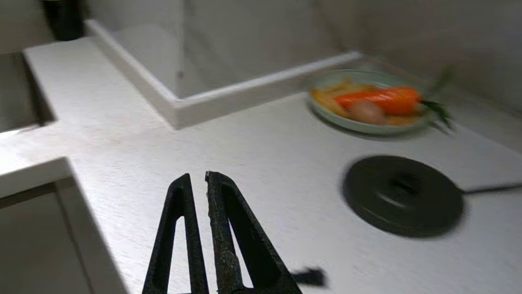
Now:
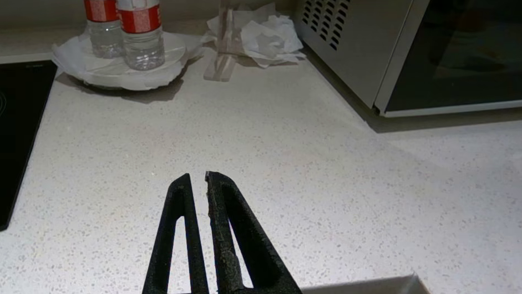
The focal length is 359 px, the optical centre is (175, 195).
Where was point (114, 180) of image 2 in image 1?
[365, 255]
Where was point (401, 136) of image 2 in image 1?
out of view
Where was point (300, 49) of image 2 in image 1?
out of view
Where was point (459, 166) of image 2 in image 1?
out of view
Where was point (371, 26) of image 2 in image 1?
out of view
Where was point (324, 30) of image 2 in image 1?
out of view
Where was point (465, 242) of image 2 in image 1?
out of view
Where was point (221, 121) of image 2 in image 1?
[486, 206]
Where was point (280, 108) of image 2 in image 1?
out of view
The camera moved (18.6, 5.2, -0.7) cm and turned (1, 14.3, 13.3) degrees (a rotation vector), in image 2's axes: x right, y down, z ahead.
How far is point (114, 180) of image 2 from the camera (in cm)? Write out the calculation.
Match in image 1: (365, 255)
Lens distortion: small
With the camera's turn undone = (365, 255) rotated by (-1, -14.3, -13.3) degrees = (271, 224)
Shift in x = 271 - 114 = 157 px
Pixels from centre = 271 - 175 = 96 px
Depth = (focal length * move right - pixels from centre * move ahead) / shift = (359 * 18.6 - 96 * (-0.7)) / 157 = (6677.4 - (-67.2)) / 157 = 6744.6 / 157 = 43.0 cm
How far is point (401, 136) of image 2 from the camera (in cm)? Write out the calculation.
Match in image 1: out of view, so can't triangulate
Depth ≈ 47.5 cm
